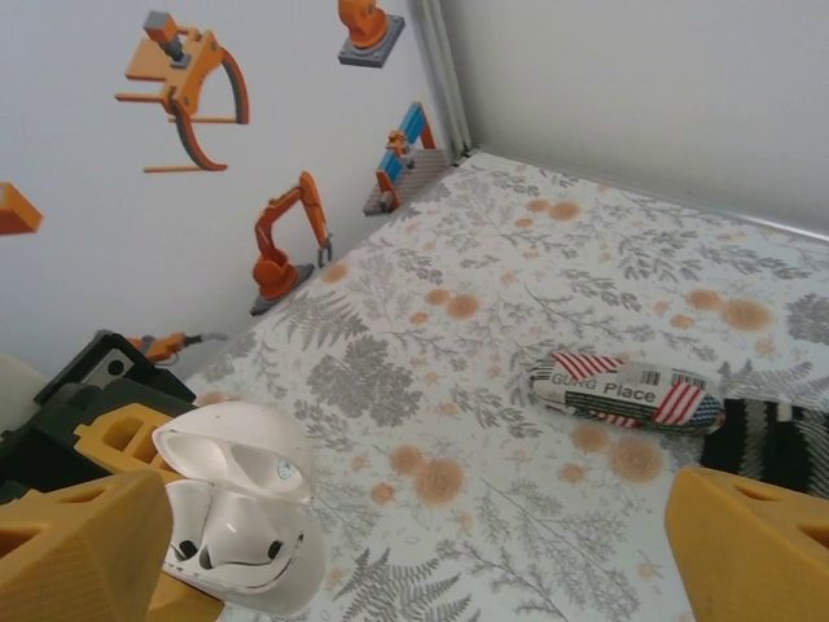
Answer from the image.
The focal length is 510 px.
**Should a centred tool travel away from or towards the right side of the frame to grab the black striped cloth at (770, 441)?**
Towards

**To put the white earbud at (240, 534) at the image centre by sliding the object itself, should it move right or left?**
Right

